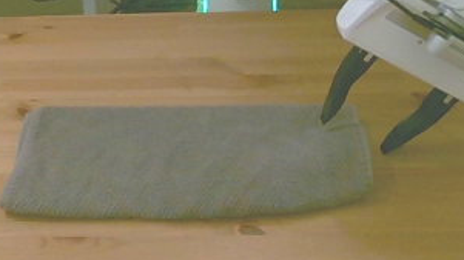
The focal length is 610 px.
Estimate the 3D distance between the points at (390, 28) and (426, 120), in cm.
12.9
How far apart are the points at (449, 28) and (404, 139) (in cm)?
14.5
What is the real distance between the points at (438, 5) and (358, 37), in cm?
8.0
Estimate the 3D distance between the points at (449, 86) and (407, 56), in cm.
6.1
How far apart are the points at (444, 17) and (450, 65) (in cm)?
5.9
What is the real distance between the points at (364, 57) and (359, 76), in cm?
2.2
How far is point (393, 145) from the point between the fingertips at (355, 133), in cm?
4.3
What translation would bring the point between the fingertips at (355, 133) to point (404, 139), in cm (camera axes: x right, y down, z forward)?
5.1, 0.5, -1.2
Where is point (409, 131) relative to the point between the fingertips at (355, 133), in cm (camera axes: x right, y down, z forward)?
5.4, -0.4, -1.7
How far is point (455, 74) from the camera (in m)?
0.632
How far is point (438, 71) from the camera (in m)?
0.631
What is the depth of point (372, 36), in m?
0.616
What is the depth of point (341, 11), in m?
0.629
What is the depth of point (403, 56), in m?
0.624
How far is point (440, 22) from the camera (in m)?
0.602
